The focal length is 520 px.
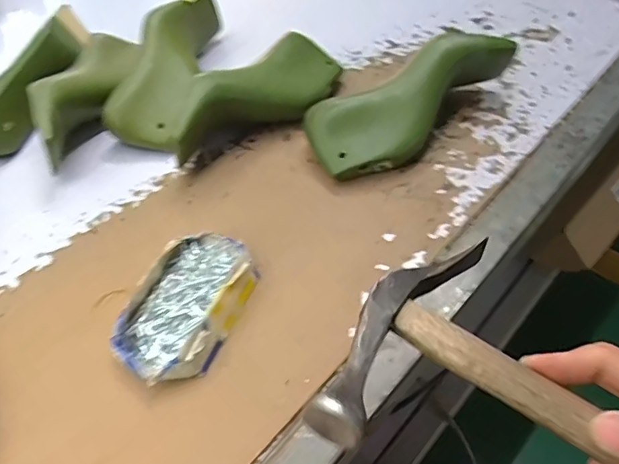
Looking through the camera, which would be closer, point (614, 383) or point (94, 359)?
point (614, 383)

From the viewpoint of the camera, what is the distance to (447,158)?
51.7 centimetres

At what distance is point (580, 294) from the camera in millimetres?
1183

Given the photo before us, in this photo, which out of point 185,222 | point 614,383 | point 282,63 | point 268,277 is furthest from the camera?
point 282,63

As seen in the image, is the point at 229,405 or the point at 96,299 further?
the point at 96,299

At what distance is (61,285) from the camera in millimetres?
477

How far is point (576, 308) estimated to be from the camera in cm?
120.7

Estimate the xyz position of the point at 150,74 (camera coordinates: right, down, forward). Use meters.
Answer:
(-0.173, -0.172, 0.569)

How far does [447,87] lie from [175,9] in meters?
0.341

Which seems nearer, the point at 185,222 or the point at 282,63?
the point at 185,222

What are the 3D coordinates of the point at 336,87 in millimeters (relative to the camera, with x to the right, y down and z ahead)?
(33, -175, 625)

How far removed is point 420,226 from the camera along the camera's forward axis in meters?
0.463

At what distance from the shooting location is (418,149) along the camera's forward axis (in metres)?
0.510

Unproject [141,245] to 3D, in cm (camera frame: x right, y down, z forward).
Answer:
(-15.9, 1.3, 49.6)

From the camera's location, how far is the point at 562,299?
1208mm

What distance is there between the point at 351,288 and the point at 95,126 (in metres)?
0.353

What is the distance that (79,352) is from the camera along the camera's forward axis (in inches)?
16.97

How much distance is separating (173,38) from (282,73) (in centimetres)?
15.6

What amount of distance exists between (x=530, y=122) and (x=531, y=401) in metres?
0.369

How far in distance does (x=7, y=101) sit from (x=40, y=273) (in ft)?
0.731

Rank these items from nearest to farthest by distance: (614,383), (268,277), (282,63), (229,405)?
(614,383), (229,405), (268,277), (282,63)

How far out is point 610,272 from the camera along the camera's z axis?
1.208 meters

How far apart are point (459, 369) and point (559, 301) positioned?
1.094m
